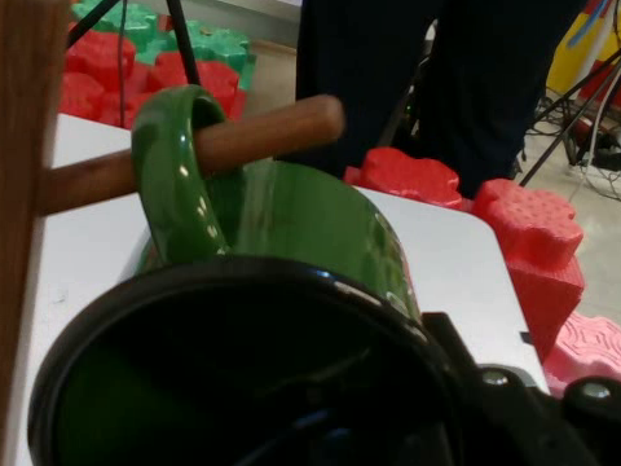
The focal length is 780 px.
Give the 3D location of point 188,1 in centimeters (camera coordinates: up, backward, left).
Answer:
(37.8, -127.1, 20.0)

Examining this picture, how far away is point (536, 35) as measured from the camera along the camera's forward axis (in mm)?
1013

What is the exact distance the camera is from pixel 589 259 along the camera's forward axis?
7.029 ft

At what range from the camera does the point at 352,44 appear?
100.1 centimetres

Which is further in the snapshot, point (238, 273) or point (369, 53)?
point (369, 53)

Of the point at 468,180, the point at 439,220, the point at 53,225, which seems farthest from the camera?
the point at 468,180

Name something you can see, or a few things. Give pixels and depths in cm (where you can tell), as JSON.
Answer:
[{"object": "green mug", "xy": [289, 221]}, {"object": "wooden peg", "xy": [249, 139], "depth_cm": 15.1}]

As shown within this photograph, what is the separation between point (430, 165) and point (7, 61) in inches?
35.33

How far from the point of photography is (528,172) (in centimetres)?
228.7

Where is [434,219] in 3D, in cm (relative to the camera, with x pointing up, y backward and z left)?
(1.4, -79.4, -12.4)

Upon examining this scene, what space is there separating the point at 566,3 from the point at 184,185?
0.955 meters

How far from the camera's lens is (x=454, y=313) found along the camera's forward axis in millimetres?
662

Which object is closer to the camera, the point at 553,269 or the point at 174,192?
the point at 174,192

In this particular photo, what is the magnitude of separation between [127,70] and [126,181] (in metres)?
0.972

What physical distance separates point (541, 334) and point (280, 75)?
1.566 metres

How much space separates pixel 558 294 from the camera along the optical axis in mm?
959

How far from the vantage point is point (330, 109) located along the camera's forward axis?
15.3 centimetres

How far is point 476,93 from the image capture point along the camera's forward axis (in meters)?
1.075
